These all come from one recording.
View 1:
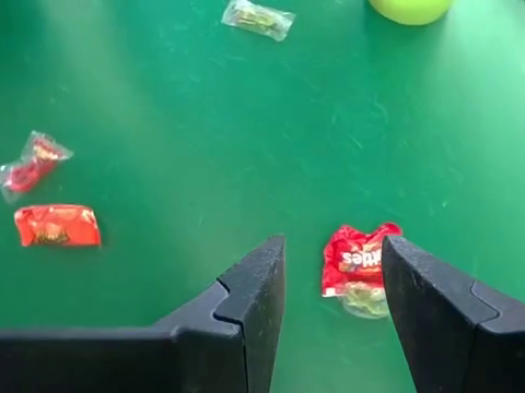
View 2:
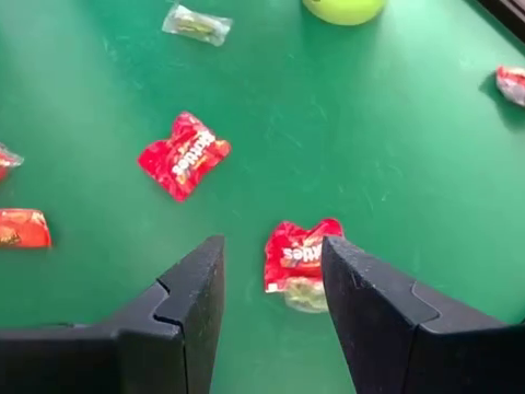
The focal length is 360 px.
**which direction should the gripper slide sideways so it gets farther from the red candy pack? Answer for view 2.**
Right.

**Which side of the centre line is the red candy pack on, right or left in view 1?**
Right.

